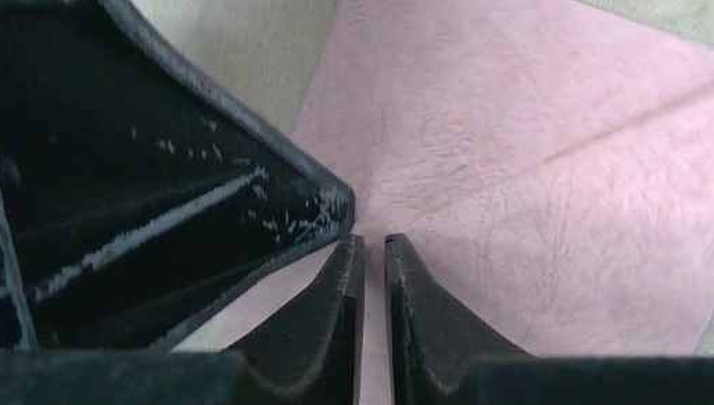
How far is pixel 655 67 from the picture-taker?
5.33 inches

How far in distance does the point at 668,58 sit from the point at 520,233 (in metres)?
0.053

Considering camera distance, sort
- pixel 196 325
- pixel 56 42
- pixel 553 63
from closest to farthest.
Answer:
pixel 56 42
pixel 196 325
pixel 553 63

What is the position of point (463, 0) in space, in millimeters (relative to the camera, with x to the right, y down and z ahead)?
(26, -49, 143)

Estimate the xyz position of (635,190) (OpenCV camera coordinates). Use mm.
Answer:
(66, -3, 140)

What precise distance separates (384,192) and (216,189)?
0.052 metres

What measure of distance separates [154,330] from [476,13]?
0.329 ft

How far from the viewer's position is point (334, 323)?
98 millimetres

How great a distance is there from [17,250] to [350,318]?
0.057 meters

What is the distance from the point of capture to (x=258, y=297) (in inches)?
6.48

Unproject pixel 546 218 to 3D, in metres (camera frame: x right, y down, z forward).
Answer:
(0.046, 0.004, 0.145)

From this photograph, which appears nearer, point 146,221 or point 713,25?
point 146,221

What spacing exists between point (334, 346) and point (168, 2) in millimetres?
113

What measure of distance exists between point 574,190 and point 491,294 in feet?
0.108

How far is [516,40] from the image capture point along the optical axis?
5.58 inches

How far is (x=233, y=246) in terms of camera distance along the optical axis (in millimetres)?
125

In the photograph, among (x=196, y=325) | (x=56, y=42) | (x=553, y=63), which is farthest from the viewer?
(x=553, y=63)

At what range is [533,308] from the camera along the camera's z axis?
0.149m

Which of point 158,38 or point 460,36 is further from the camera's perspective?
point 460,36

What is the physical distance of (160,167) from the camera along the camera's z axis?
0.107 m

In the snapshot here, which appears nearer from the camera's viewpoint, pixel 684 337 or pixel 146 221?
pixel 146 221

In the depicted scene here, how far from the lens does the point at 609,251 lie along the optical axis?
0.143 meters

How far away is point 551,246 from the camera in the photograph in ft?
0.479
